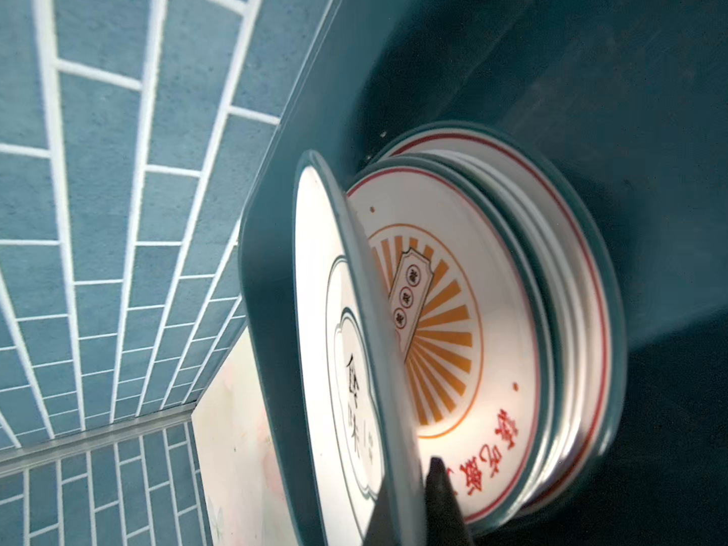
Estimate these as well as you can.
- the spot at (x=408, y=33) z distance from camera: 17.2 cm
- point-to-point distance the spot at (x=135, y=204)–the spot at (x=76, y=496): 70.4 cm
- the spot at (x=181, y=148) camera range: 26.8 cm
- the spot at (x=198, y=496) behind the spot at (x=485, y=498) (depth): 64.6 cm
